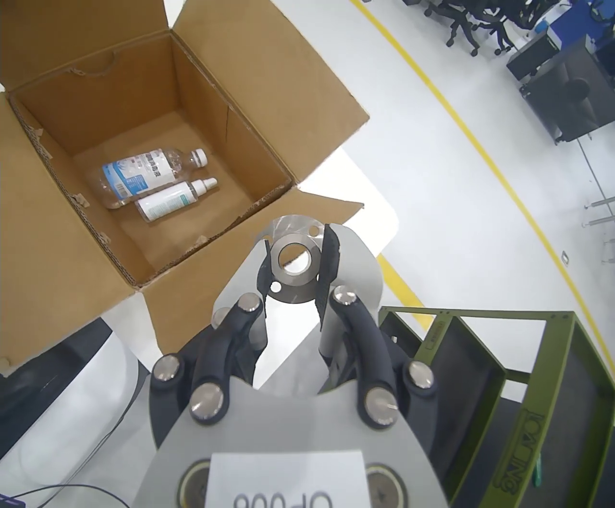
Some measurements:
Query: Which is closer: the steel flange seen at (293, 281), the surface at (193, 193)?
Result: the steel flange seen at (293, 281)
Query: Measure the straight-line distance from the steel flange seen at (293, 281) to the surface at (424, 217).
Result: 61in
Query: Checking: how far is the surface at (309, 127) from my camera right now?
Result: 12in
Query: Answer this for the image: the surface at (477, 142) closer to the camera than the surface at (410, 404)? Answer yes or no.
Result: no
